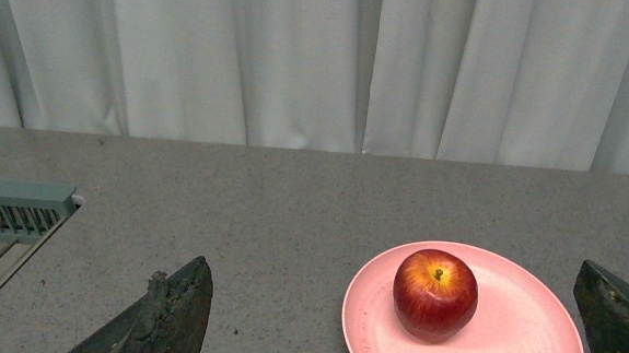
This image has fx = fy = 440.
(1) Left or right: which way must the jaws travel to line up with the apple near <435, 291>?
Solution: right
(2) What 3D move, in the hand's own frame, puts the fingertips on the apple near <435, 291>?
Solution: right: 6.7 cm; down: 20.3 cm; forward: 21.5 cm
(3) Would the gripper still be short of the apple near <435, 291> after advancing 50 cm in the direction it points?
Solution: no
